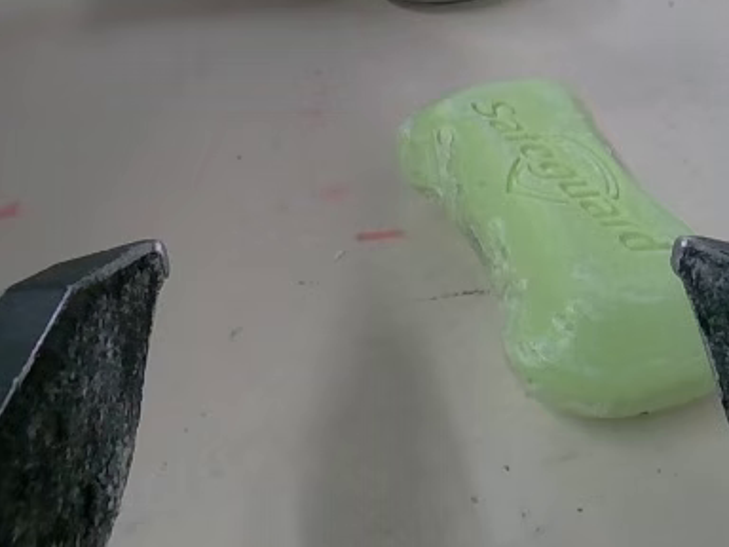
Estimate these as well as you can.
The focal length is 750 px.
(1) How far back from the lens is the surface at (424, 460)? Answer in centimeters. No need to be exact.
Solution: 13
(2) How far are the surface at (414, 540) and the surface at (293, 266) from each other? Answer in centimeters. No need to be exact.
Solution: 7
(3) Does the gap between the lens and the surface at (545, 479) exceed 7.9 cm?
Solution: yep
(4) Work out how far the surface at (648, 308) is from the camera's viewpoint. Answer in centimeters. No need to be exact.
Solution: 13
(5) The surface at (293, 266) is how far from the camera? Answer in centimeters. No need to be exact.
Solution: 17
